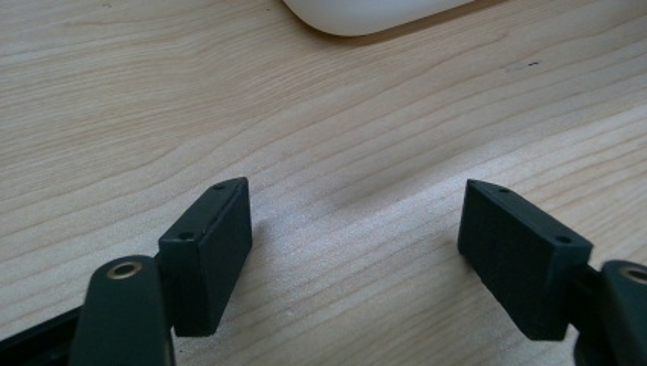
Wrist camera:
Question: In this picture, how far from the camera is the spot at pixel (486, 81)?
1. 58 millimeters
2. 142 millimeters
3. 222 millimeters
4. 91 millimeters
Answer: 2

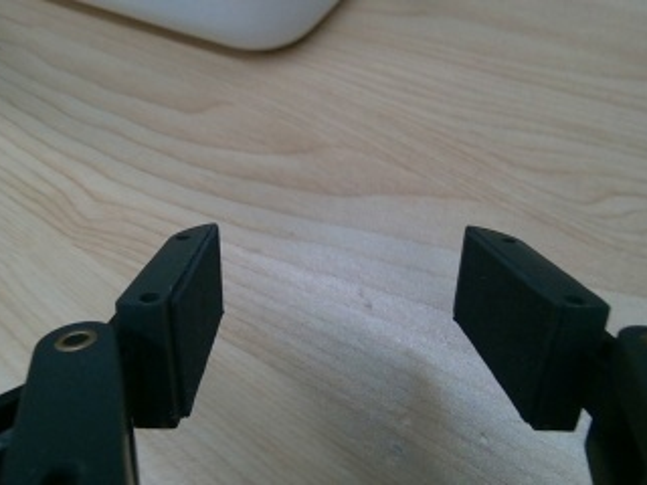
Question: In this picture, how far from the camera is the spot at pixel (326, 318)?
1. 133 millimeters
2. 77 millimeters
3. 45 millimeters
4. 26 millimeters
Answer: 1

